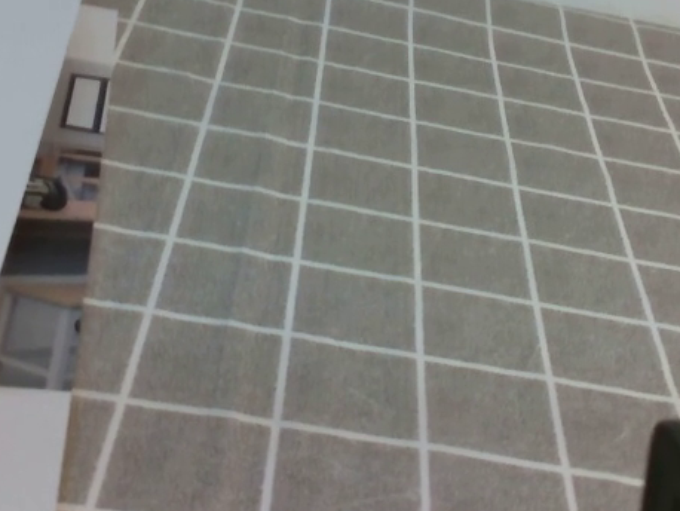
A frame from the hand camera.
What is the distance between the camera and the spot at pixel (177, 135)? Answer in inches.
That's 15.3 inches.
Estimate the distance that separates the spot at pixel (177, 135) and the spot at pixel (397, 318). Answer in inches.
Looks like 5.1 inches.
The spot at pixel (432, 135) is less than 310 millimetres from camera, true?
No
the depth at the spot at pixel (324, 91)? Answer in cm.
The spot at pixel (324, 91) sits about 44.0 centimetres away.
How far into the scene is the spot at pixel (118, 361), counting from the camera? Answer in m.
About 0.292 metres.
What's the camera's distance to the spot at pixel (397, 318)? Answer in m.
Somewhere near 0.334 metres.
